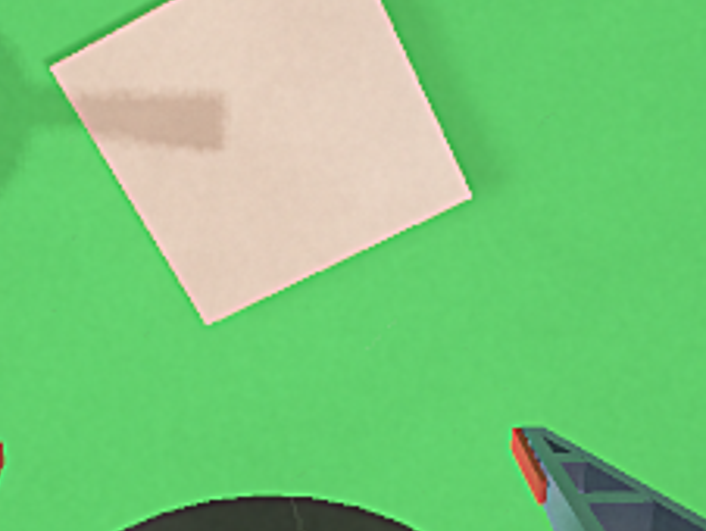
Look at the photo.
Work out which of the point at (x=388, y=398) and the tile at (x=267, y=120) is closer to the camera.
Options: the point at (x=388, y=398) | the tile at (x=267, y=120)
the tile at (x=267, y=120)
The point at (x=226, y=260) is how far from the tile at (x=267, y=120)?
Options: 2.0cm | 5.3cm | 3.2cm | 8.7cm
5.3cm
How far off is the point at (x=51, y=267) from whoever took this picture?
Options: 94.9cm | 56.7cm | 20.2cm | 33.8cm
33.8cm
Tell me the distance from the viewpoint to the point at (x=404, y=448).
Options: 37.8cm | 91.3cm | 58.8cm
37.8cm
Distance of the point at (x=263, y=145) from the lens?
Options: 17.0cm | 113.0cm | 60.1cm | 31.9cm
31.9cm
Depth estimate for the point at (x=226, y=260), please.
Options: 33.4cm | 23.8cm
33.4cm
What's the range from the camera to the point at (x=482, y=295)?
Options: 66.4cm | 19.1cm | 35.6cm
35.6cm
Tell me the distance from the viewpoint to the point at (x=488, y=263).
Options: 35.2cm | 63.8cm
35.2cm
